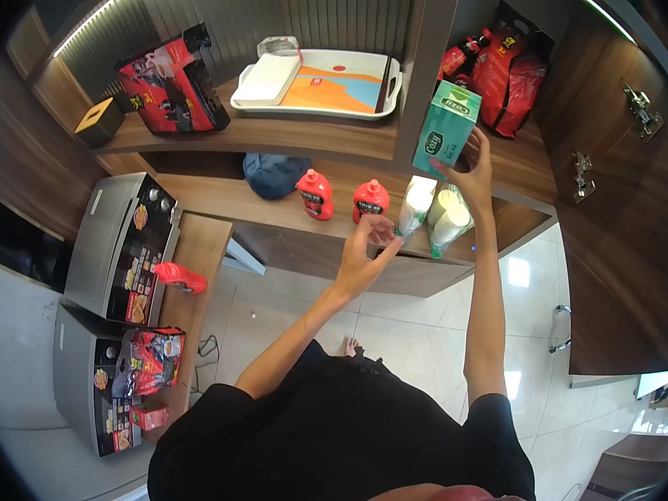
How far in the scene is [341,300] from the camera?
387 mm

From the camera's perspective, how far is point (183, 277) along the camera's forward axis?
0.69 metres

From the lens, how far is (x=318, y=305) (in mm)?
396

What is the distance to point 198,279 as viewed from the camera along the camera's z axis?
2.440 feet

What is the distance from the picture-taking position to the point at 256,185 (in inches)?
31.89

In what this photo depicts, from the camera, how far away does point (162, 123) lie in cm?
46.0

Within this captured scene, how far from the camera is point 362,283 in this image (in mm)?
384

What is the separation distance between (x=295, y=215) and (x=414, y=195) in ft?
1.43

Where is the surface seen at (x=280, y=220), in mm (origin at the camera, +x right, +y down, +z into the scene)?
(-192, -105, 895)

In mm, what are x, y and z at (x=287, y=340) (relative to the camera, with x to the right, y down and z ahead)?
(-74, 143, 387)

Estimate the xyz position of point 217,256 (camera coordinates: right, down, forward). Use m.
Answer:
(-0.420, 0.021, 0.855)

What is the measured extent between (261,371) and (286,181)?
656mm

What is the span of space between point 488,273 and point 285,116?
485mm

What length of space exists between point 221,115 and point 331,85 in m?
0.26

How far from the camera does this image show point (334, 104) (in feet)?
1.56

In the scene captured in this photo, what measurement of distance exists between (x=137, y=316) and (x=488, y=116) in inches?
44.02

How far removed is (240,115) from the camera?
477 mm

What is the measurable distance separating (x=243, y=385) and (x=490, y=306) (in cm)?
41.4
